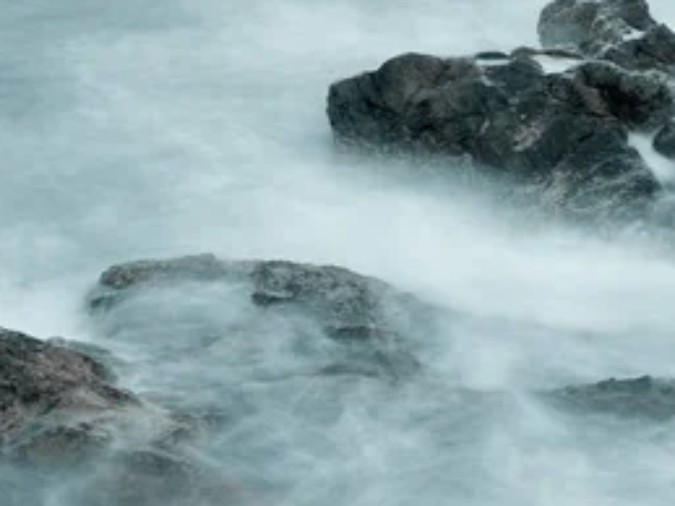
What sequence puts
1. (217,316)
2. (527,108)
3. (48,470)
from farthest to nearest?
(527,108)
(217,316)
(48,470)

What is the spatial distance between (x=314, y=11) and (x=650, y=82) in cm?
530

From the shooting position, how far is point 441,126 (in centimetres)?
1432

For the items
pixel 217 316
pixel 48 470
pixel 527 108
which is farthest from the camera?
pixel 527 108

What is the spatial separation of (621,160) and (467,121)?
1.11 meters

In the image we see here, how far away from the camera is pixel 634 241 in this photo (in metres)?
13.3

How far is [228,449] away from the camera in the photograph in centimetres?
1037

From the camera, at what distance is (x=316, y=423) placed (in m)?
10.7

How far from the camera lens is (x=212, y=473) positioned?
1000 centimetres

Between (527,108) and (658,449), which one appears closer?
(658,449)

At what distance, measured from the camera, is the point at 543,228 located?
44.6 ft

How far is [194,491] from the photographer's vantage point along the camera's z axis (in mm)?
9844

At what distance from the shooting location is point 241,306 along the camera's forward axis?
11.9m

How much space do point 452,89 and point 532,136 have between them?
2.39 feet

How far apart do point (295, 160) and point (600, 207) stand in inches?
105

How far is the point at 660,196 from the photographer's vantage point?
1349 centimetres

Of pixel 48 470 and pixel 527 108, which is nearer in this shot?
pixel 48 470

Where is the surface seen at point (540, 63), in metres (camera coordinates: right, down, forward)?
(1.41, -1.31, 14.60)

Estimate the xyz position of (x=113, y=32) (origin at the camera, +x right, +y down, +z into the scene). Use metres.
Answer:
(-1.95, -1.92, 18.31)

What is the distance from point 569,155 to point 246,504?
4.82 meters

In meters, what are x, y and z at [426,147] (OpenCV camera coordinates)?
(0.61, -0.72, 14.45)

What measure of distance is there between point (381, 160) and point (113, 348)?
367 cm
